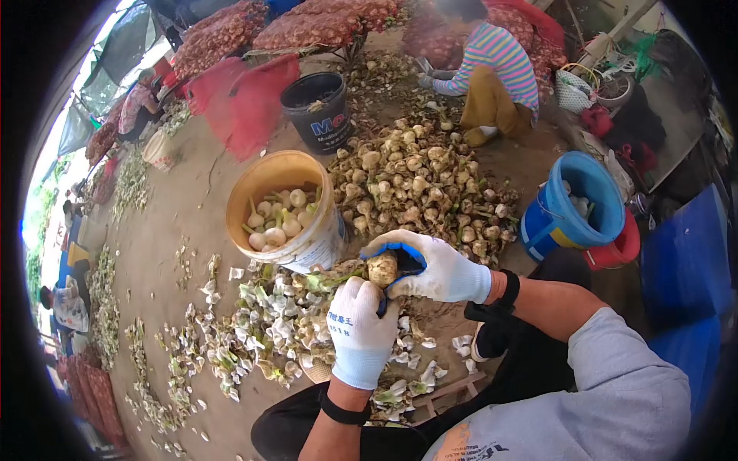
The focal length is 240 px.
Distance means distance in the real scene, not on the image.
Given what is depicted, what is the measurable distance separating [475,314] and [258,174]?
27.48 inches

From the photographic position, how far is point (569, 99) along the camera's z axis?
1.107 metres

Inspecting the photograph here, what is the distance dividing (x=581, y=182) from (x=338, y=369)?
1038 millimetres

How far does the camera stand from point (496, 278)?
0.957ft

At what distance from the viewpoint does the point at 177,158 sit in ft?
4.234

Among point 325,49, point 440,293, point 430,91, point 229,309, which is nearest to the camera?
point 440,293

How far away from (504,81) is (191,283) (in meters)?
1.840

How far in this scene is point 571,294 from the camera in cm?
25.4

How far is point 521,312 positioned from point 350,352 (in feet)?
0.781

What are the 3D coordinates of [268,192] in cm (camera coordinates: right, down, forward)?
(-39.9, -14.9, 72.5)

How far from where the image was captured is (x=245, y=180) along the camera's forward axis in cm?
61.4

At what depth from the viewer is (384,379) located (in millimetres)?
715

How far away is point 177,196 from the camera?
1115 mm

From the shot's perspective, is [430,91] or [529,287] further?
[430,91]

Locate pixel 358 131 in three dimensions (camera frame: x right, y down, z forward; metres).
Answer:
(-0.136, -0.512, 1.072)

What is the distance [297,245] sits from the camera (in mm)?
532

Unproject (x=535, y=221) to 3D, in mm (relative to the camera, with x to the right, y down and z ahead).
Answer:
(556, -56, 760)

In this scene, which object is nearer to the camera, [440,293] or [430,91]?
[440,293]

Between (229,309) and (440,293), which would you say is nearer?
(440,293)

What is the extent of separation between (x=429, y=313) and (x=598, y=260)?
0.836 metres

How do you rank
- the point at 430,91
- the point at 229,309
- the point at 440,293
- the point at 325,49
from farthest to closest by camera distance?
the point at 430,91, the point at 325,49, the point at 229,309, the point at 440,293

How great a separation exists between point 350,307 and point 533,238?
2.678 feet

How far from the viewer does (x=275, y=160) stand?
657 millimetres
